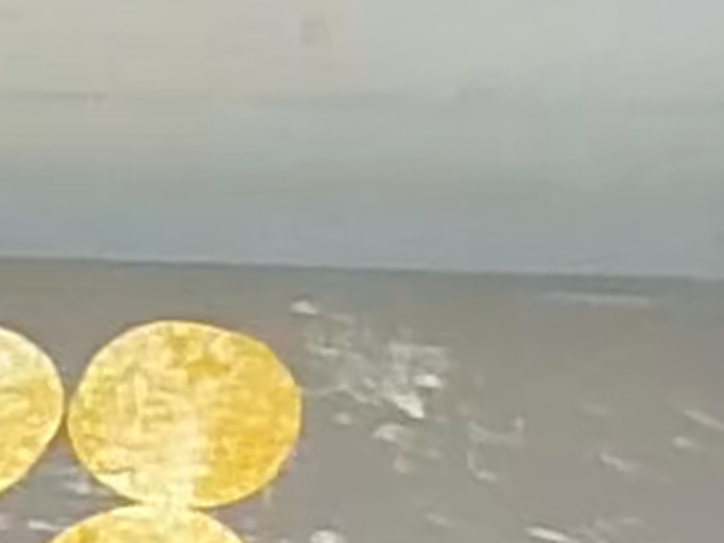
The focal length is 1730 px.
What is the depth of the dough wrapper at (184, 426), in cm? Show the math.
Endpoints: (67, 414), (302, 414)
Real size ≈ 8.7 cm
Size in the image = 302 - 67 = 235 px
Depth = focal length × real size / size in the image = 1730 × 8.7 / 235 = 64.0 cm
